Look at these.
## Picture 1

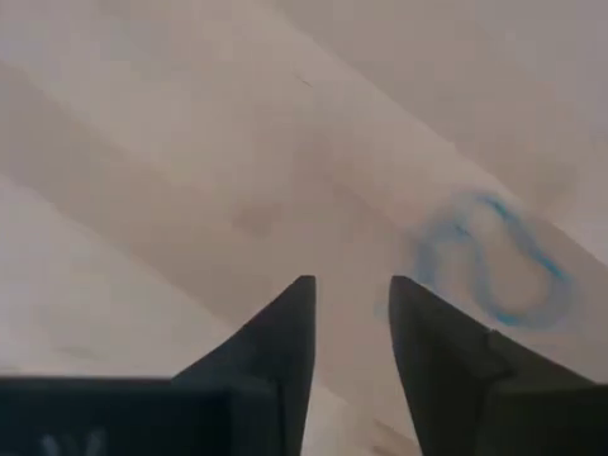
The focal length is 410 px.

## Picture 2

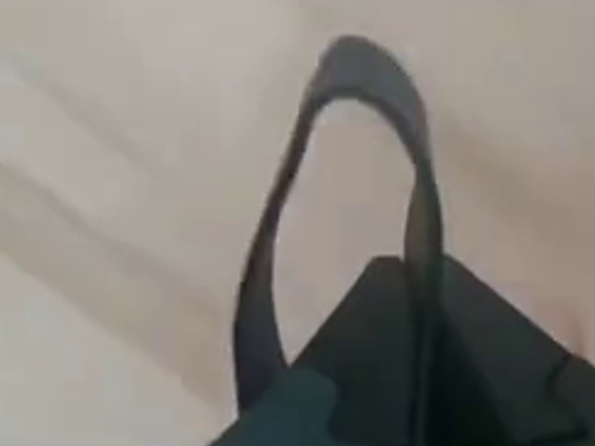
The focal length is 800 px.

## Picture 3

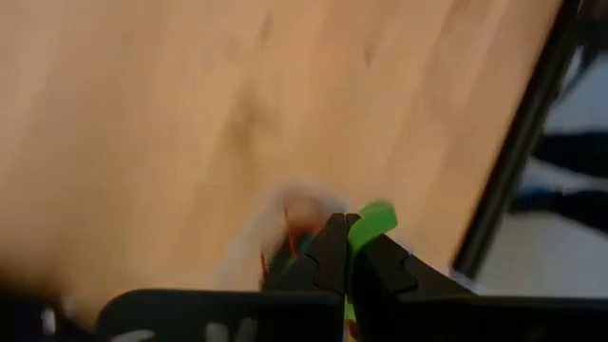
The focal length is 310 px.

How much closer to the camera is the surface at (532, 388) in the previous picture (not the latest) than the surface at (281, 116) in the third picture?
18.8 centimeters
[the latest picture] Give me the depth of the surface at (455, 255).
approx. 28.3 centimeters
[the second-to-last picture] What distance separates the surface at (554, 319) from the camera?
approx. 24.9 centimeters
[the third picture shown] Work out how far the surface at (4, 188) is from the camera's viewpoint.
approx. 24.1 centimeters
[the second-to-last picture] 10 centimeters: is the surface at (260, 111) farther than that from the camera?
yes
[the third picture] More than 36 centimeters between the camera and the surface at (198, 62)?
no
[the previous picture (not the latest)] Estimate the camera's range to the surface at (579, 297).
approx. 24.8 centimeters
